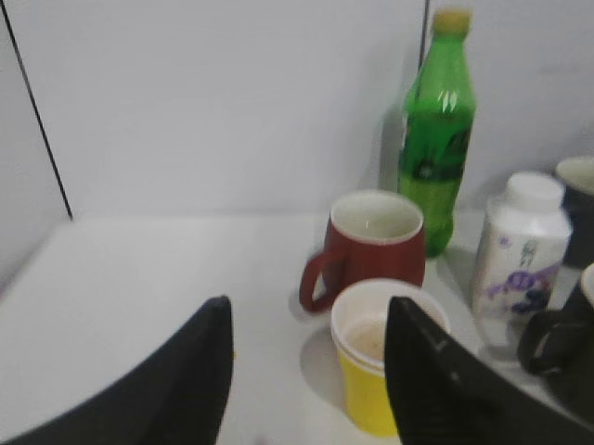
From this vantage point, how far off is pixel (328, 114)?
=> Approx. 20.3 inches
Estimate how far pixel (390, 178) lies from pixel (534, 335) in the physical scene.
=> Approx. 11.1 inches
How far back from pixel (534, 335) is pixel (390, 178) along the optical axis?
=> Approx. 9.9 inches
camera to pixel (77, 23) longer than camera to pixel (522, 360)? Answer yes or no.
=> Yes
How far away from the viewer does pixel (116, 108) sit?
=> Approx. 20.6 inches
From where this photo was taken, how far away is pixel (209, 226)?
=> Approx. 21.8 inches
